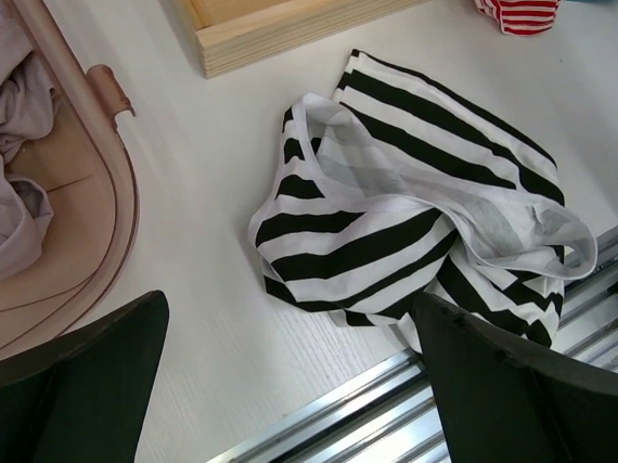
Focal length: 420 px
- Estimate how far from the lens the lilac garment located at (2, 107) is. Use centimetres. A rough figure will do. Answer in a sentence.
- The camera sees the lilac garment located at (2, 107) at a depth of 33 cm.
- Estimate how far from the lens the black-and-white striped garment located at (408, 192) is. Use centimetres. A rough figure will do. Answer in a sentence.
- The camera sees the black-and-white striped garment located at (408, 192) at a depth of 33 cm.
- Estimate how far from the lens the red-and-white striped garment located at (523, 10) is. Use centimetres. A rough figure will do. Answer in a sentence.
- The camera sees the red-and-white striped garment located at (523, 10) at a depth of 44 cm.
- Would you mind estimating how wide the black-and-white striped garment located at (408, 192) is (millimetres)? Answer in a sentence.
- From the image, the width of the black-and-white striped garment located at (408, 192) is estimated at 259 mm.
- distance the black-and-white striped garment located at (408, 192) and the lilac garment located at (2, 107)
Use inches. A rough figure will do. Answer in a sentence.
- A string stretched from the black-and-white striped garment located at (408, 192) to the lilac garment located at (2, 107) would measure 13 in.
